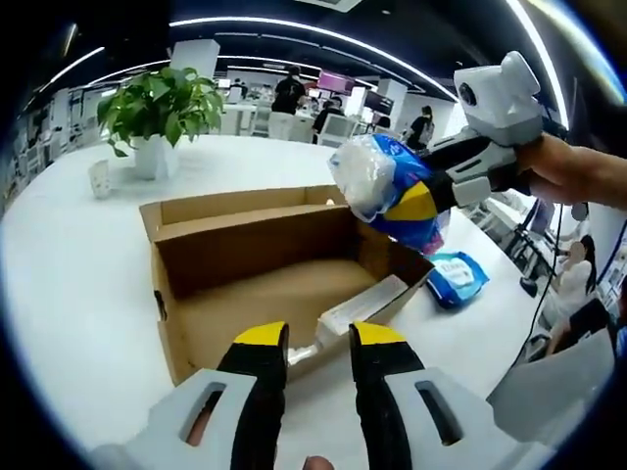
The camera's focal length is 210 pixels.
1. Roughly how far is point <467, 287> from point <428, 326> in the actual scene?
0.4 ft
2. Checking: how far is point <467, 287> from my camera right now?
1.0 ft
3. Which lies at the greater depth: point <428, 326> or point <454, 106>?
point <454, 106>
